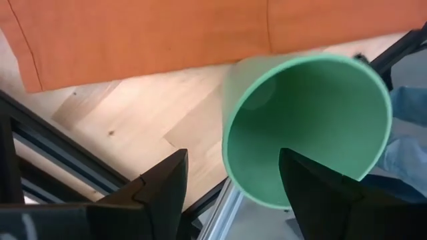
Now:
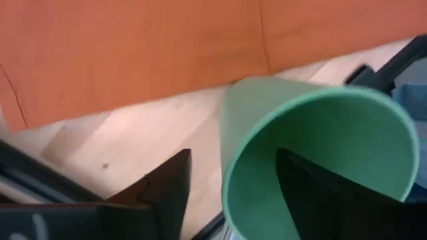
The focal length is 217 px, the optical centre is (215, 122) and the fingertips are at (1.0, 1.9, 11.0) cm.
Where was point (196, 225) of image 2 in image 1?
[194, 195]
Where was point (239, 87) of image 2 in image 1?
[243, 64]
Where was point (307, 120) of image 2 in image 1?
[299, 90]
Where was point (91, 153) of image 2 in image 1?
[99, 119]
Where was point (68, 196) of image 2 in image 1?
[78, 160]
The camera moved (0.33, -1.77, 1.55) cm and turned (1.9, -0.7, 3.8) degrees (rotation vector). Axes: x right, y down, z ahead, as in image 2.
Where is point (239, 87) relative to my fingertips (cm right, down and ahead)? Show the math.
Same point in image 1: (243, 64)
Lens distortion: small
Corrected for the turn = (243, 64) rotated by (-1.9, 0.7, -3.8) degrees = (242, 70)
Shift in y = 70 - 87 = -17 px
Pixels from centre = 70 - 122 = -52 px
Depth = (focal length * move down - pixels from centre * move ahead) / shift = (217 * (-1.77) - (-52) * 1.55) / (-17) = (-384.09 - (-80.6)) / (-17) = -303.49 / (-17) = 17.9 cm
Right of the camera = (x - centre x) * depth / focal length = (239 - 215) * 17.9 / 217 = 2.0 cm
Down from the camera = (y - centre y) * depth / focal length = (87 - 122) * 17.9 / 217 = -2.9 cm
Offset = (right, down, depth) - fingertips = (2.0, -2.9, 17.9) - (1.0, 1.9, 11.0) = (1.0, -4.8, 6.9) cm
Is that point where the fingertips would close? no
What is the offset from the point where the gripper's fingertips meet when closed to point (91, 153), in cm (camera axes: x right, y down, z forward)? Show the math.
Same point in image 1: (99, 119)
Lens distortion: small
Corrected for the turn = (99, 119) rotated by (-1.9, 0.7, -3.8) degrees = (103, 134)
Shift in y = 134 - 153 = -19 px
Pixels from centre = 134 - 122 = 12 px
Depth = (focal length * move down - pixels from centre * move ahead) / shift = (217 * (-1.77) - 12 * 1.55) / (-19) = (-384.09 - 18.6) / (-19) = -402.69 / (-19) = 21.2 cm
Right of the camera = (x - centre x) * depth / focal length = (91 - 215) * 21.2 / 217 = -12.1 cm
Down from the camera = (y - centre y) * depth / focal length = (153 - 122) * 21.2 / 217 = 3.0 cm
Offset = (right, down, depth) - fingertips = (-12.1, 3.0, 21.2) - (1.0, 1.9, 11.0) = (-13.1, 1.1, 10.2) cm
Is that point where the fingertips would close? no
